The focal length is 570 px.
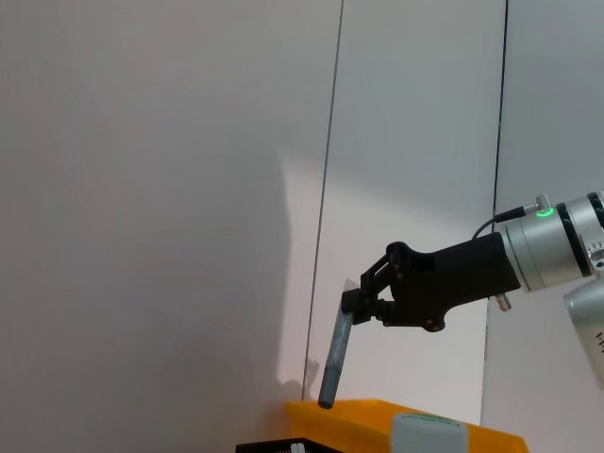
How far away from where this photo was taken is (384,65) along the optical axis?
0.736 m

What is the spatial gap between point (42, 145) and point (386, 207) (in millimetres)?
424

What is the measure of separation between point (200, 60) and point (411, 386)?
49.2 cm

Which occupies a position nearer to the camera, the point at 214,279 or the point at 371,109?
the point at 214,279

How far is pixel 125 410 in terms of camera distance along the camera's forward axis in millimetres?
485

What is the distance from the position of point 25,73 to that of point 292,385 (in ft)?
1.284

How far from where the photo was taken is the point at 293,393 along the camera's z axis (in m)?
0.616

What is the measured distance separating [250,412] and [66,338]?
0.678 ft

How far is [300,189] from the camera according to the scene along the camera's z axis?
2.066 feet

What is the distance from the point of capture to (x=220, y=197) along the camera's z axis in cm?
55.6

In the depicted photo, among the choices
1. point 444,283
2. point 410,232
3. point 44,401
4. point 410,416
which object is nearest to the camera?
point 410,416

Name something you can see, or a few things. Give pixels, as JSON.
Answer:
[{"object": "grey glue stick", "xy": [333, 358]}]

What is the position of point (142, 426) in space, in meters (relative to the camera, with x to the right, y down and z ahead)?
(-0.130, 0.169, 0.495)

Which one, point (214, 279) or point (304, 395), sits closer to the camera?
point (214, 279)

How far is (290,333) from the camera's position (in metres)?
0.615

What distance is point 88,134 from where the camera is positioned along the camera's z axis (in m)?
0.470

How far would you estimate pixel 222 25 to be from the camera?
564 mm

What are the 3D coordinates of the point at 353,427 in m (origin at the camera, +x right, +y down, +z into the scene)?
(0.051, 0.175, 0.511)
